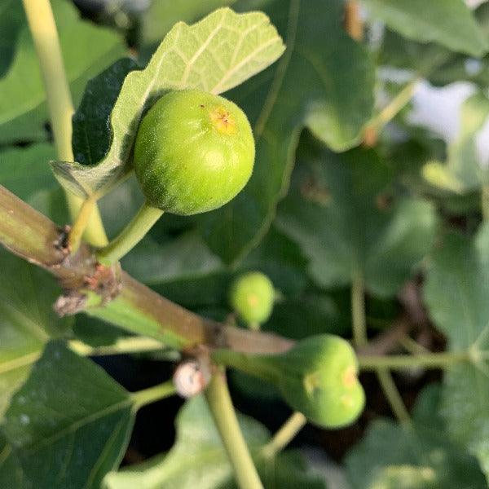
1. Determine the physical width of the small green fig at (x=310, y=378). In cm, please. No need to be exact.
about 2 cm
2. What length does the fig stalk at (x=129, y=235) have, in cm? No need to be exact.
about 2 cm
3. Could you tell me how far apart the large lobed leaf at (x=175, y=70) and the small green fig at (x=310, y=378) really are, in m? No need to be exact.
about 0.10 m
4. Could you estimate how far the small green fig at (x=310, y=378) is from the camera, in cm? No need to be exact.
about 27 cm
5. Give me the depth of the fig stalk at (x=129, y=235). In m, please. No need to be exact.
about 0.22 m
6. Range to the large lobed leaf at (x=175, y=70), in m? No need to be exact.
about 0.20 m
